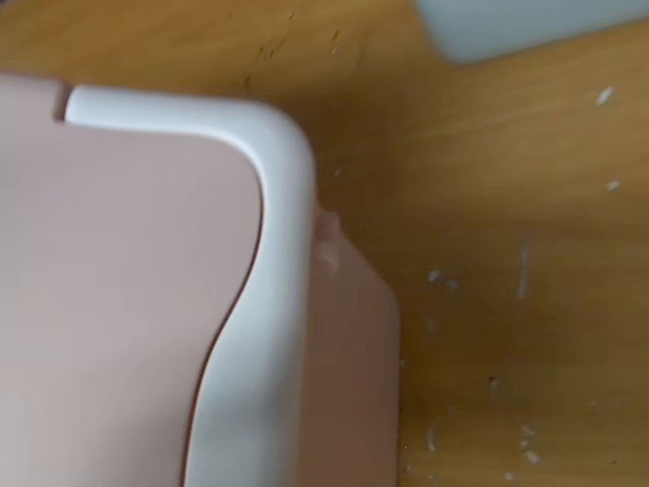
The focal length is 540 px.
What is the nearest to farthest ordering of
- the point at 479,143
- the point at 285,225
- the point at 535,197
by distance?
the point at 285,225 → the point at 535,197 → the point at 479,143

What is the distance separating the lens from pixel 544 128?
12.28 inches

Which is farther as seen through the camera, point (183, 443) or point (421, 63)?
point (421, 63)

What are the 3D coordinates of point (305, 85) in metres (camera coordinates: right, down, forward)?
(-0.017, -0.101, 0.392)

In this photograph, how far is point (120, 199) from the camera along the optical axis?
0.504ft

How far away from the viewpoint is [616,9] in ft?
0.998

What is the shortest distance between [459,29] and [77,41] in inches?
16.52

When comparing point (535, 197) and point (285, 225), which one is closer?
point (285, 225)

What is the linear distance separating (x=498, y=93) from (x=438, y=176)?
51 millimetres

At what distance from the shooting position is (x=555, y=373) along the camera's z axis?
0.266 metres

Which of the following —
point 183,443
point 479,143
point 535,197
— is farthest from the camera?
point 479,143

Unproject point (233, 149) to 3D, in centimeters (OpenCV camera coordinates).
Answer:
(-2.8, -2.6, 16.1)

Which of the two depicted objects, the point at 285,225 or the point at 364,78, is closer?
the point at 285,225

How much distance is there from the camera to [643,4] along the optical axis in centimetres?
30.1

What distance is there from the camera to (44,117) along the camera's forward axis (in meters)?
0.164

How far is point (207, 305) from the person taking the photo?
144 millimetres

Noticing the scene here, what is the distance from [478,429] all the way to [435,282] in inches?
2.87

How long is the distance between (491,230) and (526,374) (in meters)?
0.071

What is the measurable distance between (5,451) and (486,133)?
0.280 meters

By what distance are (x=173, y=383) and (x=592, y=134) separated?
0.247 metres

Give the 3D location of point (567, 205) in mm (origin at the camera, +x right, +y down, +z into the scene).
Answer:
(112, -15, 294)

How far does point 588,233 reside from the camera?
0.284 metres

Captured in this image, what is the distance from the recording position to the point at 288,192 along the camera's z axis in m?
0.158
